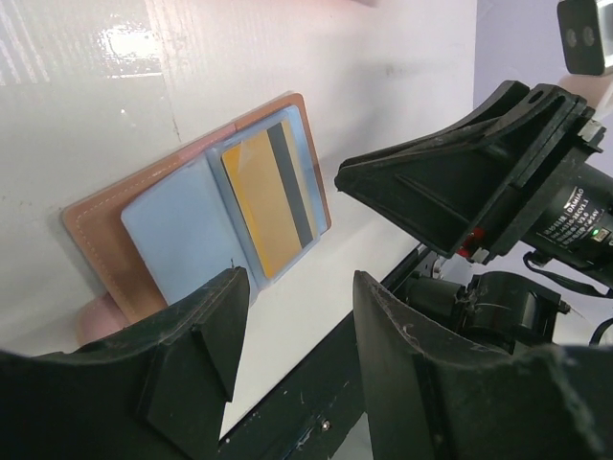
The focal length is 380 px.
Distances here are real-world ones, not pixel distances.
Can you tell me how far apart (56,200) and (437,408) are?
15.6 cm

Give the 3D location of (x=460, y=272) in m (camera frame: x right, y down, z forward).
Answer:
(0.248, 0.065, 0.621)

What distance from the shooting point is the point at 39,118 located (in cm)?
13.8

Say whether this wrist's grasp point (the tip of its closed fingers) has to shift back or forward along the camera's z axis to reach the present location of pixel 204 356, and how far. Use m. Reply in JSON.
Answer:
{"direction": "back", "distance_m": 0.057}

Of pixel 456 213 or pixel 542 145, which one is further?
pixel 456 213

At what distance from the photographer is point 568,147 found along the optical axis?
0.186 metres

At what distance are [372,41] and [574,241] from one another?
219 millimetres

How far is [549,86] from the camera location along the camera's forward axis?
0.185 meters

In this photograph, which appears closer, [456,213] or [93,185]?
[93,185]

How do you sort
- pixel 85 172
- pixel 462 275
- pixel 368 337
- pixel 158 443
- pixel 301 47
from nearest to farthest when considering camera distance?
pixel 158 443 → pixel 368 337 → pixel 85 172 → pixel 301 47 → pixel 462 275

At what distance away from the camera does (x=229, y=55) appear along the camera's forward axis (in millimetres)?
202

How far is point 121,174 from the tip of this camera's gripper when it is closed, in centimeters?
9.1

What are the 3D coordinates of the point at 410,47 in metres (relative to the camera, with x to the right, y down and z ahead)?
(0.100, -0.186, 0.372)

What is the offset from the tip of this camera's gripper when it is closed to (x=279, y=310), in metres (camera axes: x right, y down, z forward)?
(-0.018, 0.038, 0.119)

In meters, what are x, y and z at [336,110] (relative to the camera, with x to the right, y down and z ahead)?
(0.020, -0.094, 0.288)

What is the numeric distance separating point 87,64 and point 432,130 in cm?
39.0

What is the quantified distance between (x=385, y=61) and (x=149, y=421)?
0.345 m

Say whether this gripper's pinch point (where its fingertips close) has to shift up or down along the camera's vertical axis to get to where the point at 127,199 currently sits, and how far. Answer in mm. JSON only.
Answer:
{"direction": "up", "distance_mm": 31}

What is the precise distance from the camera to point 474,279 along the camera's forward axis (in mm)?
406

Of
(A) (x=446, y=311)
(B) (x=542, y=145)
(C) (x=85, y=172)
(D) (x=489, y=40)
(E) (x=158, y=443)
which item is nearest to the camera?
(E) (x=158, y=443)

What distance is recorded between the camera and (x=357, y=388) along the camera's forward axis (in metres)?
0.384

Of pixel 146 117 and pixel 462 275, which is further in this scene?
pixel 462 275

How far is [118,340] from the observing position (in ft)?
0.249

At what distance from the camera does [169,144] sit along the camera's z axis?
18.2 cm

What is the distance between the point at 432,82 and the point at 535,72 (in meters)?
0.214

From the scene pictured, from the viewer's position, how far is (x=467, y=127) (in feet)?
0.701

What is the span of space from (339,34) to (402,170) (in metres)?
0.130
